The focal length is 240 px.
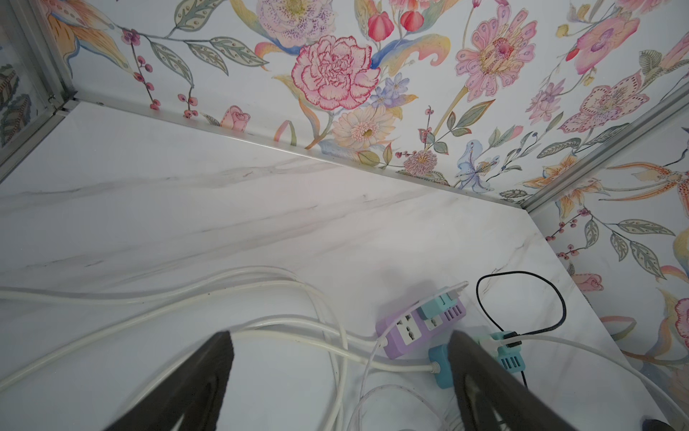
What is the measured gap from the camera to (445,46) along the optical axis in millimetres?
432

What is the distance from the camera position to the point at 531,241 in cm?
67.0

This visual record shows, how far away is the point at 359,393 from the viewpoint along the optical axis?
296 millimetres

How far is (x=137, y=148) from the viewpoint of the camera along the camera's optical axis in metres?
0.375

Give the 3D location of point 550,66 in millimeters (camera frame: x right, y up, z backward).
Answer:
(417, 268, -479)

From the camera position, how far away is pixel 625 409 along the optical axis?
448mm

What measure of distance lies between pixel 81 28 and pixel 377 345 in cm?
60.8

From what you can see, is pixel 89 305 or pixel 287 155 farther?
pixel 287 155

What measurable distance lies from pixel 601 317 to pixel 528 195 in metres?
0.354

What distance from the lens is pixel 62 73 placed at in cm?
38.9

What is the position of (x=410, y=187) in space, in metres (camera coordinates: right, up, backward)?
(0.170, 0.052, -0.597)

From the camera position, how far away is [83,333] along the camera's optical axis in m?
0.236

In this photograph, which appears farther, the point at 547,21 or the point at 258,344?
the point at 547,21

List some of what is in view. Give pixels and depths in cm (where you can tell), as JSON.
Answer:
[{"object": "purple power strip", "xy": [410, 332], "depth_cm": 33.8}, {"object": "thick white cords", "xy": [149, 299]}]

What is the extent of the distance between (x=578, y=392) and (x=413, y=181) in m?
0.488

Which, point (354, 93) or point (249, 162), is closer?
point (249, 162)

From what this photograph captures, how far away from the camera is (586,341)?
1.693 ft

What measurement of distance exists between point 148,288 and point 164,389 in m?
0.276
